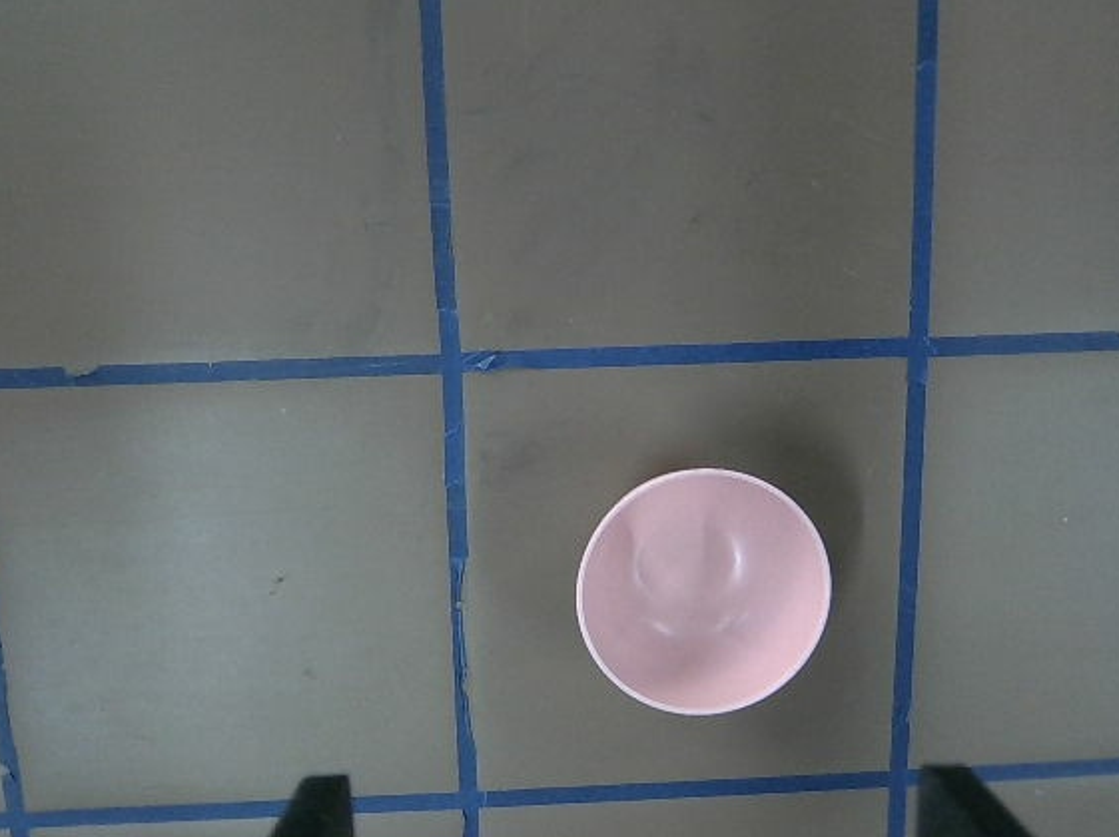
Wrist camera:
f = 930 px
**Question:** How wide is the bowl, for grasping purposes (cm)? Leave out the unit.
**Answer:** 11.8

